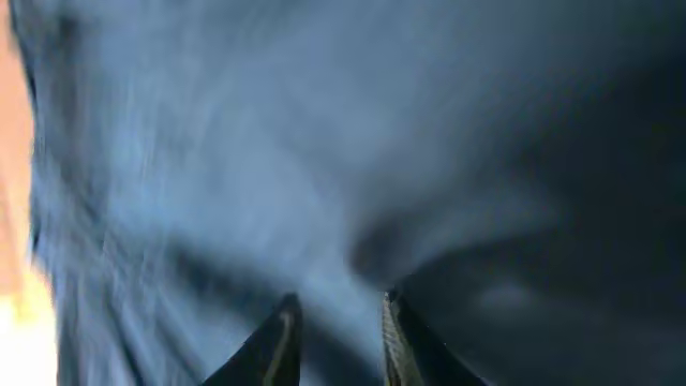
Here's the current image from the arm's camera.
The z-distance from the camera to the surface at x=631, y=89 is 6.8 centimeters.
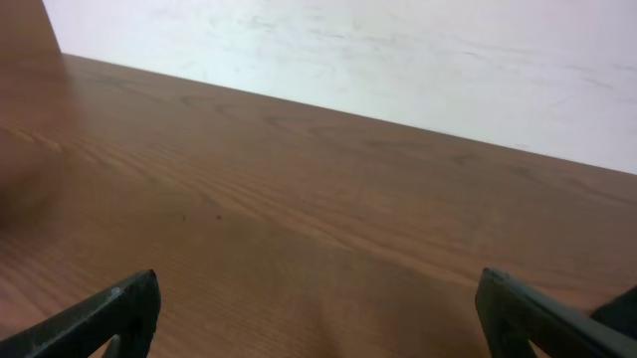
The z-distance from the camera to the surface at x=71, y=131 is 50.8 centimeters.
